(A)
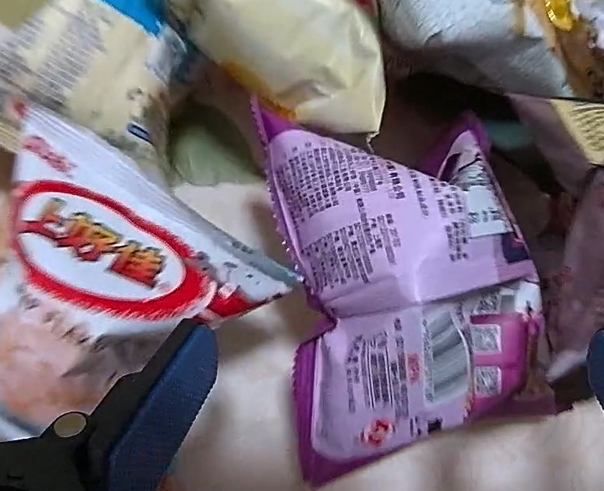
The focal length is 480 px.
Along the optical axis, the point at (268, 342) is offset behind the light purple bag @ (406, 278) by 6.7 centimeters.
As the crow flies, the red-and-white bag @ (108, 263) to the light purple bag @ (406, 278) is 8.7 centimeters.
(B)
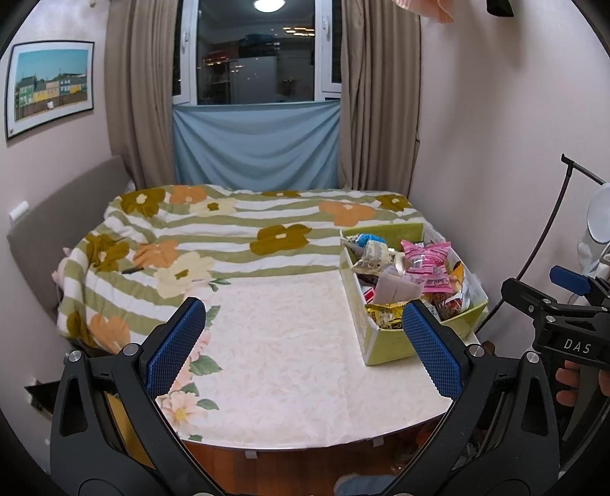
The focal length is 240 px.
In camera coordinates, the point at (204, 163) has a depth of 155.7 centimeters.
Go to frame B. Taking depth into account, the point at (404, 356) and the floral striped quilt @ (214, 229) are 97.3 centimeters apart.
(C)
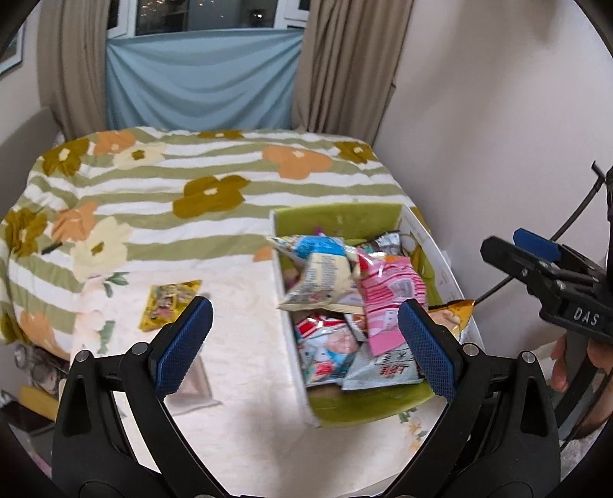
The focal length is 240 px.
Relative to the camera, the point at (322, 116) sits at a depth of 125.4 centimeters.
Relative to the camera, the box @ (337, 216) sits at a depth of 39.0 centimeters.
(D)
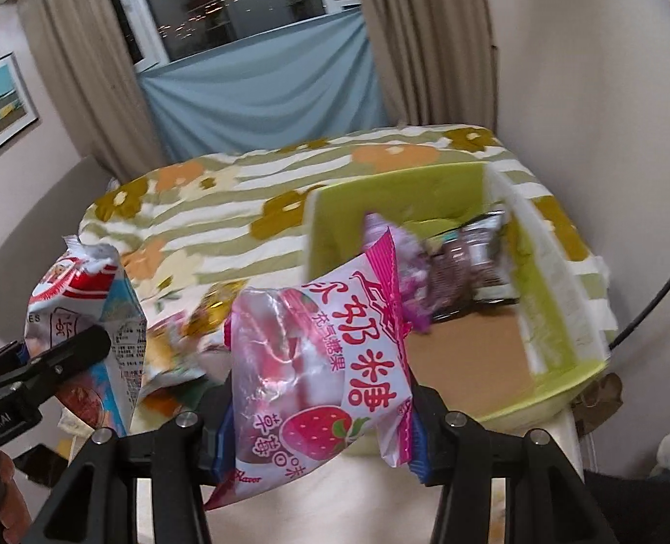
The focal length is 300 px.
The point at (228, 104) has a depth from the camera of 131.1 centimeters.
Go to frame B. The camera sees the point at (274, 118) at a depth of 148.5 centimeters.
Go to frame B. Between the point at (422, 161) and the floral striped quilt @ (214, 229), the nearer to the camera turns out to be the floral striped quilt @ (214, 229).
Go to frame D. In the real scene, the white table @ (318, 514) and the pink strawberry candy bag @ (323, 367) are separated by 24.6 centimeters, point to point.
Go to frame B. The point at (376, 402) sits 31.2 centimeters from the camera.
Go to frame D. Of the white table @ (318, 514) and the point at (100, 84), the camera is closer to the white table @ (318, 514).
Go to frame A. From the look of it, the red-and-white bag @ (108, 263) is 13.5 centimeters from the camera.
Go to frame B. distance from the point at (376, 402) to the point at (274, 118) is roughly 163.7 centimeters
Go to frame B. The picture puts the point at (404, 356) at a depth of 36.9 centimeters.
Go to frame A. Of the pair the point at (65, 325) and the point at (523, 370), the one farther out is the point at (523, 370).
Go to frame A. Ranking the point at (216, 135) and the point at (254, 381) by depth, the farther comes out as the point at (216, 135).
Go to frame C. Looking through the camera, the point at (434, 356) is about 7.1 centimeters away.
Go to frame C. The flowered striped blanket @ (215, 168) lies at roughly 84.5 centimeters from the camera.
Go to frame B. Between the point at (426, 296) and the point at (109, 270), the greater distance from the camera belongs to the point at (109, 270).
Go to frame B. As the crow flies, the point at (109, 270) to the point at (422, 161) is 186.2 centimeters.
